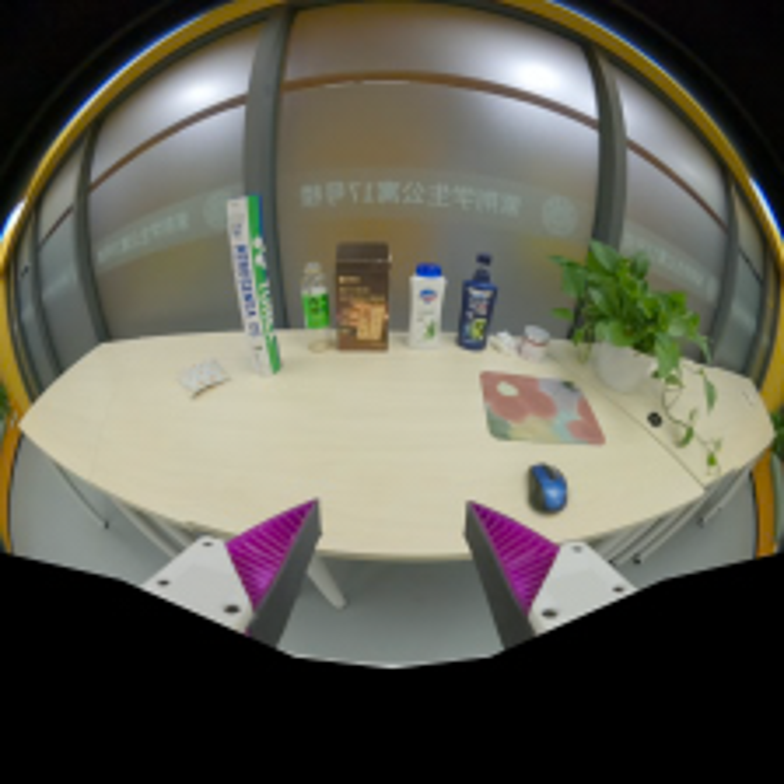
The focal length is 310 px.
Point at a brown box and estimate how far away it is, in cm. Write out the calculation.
Pixel: (362, 295)
Endpoints: (337, 295), (386, 295)
Apparent span = 386 - 337 = 49 px
Physical span: about 10.6 cm
Depth = focal length * physical span / apparent span = 310 * 10.6 / 49 = 67.1 cm
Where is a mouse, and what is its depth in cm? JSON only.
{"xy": [547, 488], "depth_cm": 37.9}
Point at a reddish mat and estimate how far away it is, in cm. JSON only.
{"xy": [540, 407], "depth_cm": 57.3}
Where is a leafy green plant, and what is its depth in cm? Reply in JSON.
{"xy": [631, 302], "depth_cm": 51.3}
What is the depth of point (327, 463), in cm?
45.9
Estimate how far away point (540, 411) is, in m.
0.564
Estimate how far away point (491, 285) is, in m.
0.647
